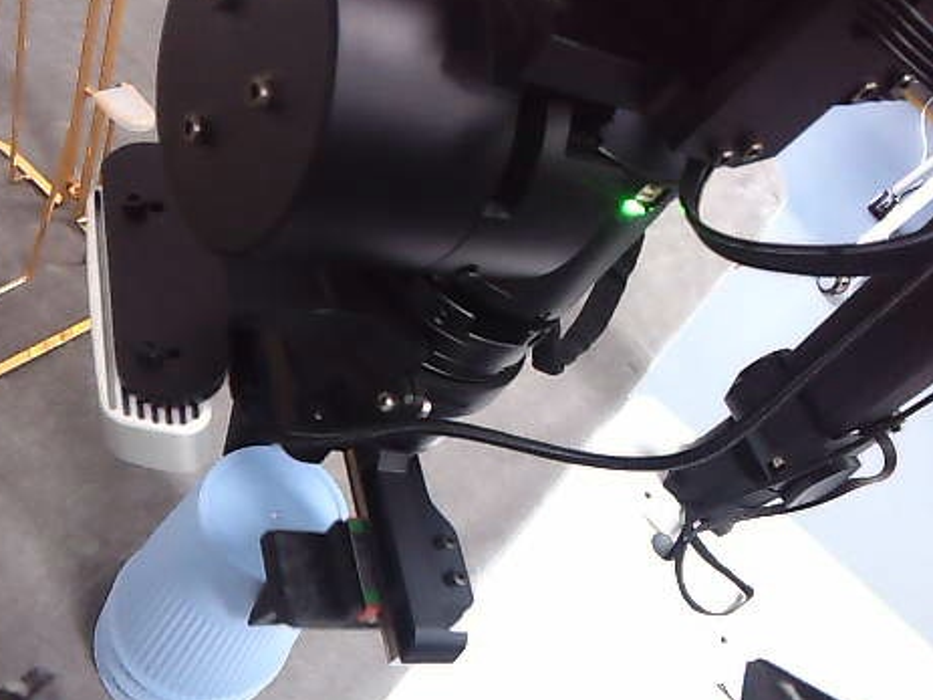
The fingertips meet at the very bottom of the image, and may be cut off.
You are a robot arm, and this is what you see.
lateral correction for the ribbed blue cup: left
fingertip plane to the ribbed blue cup: 219 millimeters
